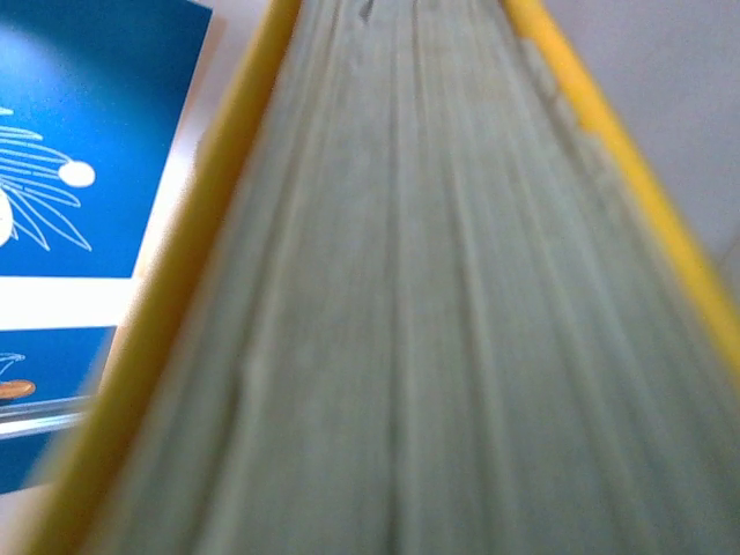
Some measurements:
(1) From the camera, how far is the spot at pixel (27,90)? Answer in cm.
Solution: 42.6
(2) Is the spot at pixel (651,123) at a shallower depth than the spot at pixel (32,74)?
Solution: yes
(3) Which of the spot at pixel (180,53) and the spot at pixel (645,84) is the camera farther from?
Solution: spot at pixel (180,53)
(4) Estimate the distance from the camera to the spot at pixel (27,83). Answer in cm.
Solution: 42.2
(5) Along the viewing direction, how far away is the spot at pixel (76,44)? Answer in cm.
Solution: 41.0
